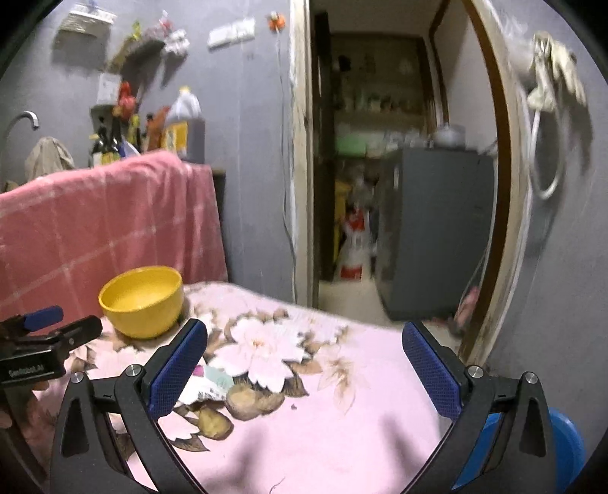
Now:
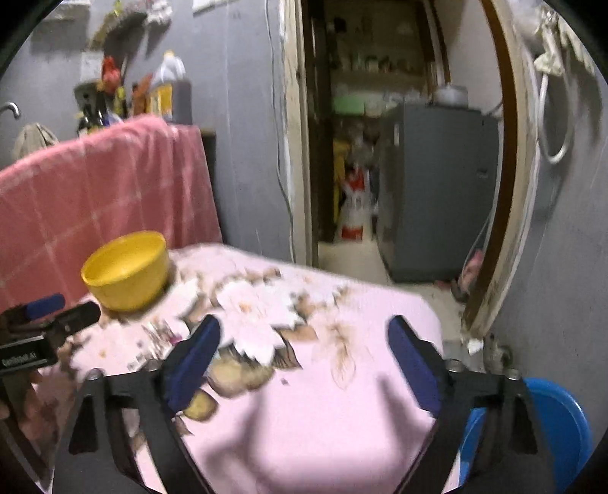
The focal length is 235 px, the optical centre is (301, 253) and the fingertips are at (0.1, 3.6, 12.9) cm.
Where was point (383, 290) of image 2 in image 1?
[380, 330]
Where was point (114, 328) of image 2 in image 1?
[128, 353]
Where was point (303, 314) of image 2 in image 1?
[309, 350]
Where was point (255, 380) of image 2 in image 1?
[268, 405]
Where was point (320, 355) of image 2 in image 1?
[325, 385]
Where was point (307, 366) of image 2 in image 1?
[313, 393]
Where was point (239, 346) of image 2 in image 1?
[253, 376]
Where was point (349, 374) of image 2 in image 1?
[349, 400]
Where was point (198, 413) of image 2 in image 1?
[215, 432]
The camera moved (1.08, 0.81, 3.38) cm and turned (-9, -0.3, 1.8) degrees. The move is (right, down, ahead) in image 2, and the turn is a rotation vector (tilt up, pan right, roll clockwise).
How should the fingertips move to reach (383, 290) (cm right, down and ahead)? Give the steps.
Match in image 1: (380, 330)
Lens distortion: small
With the camera's turn undone = (380, 330) rotated by (9, 0.3, -1.8) degrees = (380, 289)
Disparity in x = 380 − 383 = -3 px, too small to triangulate
Depth by eye ≈ 25.9 cm
Right of the camera ≈ 9.6 cm
Down from the camera ≈ 4.3 cm
From the fingertips = (right, down, depth) − fingertips = (9.6, 4.3, 25.9) − (0.1, 3.6, 12.9) = (9.5, 0.7, 13.0) cm
Between the fingers? no
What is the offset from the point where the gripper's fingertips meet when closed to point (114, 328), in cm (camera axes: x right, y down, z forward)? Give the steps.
Match in image 1: (128, 353)
Lens distortion: too large to triangulate
Depth by eye ≈ 21.1 cm
Right of the camera ≈ -23.3 cm
Down from the camera ≈ 9.4 cm
From the fingertips = (right, down, depth) − fingertips = (-23.3, 9.4, 21.1) − (0.1, 3.6, 12.9) = (-23.4, 5.8, 8.2) cm
Between the fingers? no
